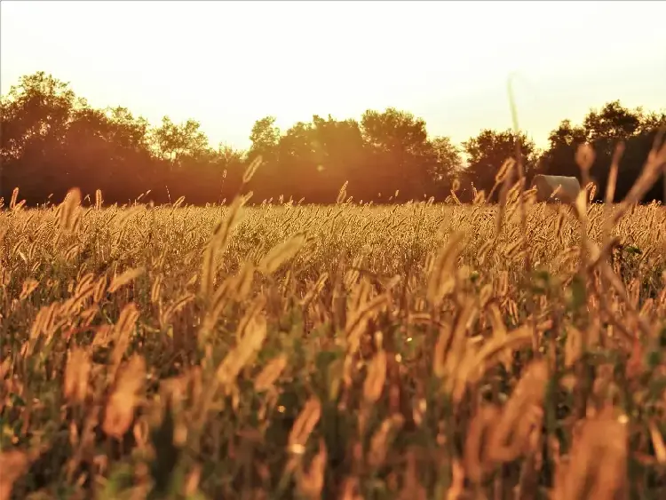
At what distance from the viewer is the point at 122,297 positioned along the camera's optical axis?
2.54 metres

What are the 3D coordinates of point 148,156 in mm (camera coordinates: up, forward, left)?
(5912, 38844, 11683)

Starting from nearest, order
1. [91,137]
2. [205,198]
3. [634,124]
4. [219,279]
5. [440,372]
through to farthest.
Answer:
[440,372], [219,279], [205,198], [91,137], [634,124]

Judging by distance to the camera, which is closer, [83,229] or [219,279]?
[219,279]

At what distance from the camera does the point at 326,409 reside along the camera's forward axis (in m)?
1.14

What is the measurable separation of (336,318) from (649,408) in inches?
29.9

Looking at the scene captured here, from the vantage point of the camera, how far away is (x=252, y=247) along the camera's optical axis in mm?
3631

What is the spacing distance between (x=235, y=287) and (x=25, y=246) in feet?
9.00

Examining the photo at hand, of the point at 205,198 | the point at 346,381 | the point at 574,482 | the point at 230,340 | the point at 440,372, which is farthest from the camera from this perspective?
the point at 205,198

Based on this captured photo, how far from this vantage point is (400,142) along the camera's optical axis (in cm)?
5397

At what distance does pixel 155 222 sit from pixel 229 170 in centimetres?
3098

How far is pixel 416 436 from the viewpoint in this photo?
1.08 meters

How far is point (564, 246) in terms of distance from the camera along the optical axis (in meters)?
3.23

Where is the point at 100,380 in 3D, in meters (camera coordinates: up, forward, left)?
(-0.28, 1.31, 0.50)

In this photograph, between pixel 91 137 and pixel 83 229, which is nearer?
pixel 83 229

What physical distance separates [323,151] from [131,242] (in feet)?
145

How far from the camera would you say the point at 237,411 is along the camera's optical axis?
1.23 metres

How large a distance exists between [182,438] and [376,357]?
1.56 ft

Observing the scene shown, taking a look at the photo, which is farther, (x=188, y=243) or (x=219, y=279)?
(x=188, y=243)

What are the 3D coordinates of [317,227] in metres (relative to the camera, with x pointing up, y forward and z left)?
(0.15, 4.21, 0.11)

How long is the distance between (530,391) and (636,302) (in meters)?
1.32

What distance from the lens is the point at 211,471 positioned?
1017 millimetres

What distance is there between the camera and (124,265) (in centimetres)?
327
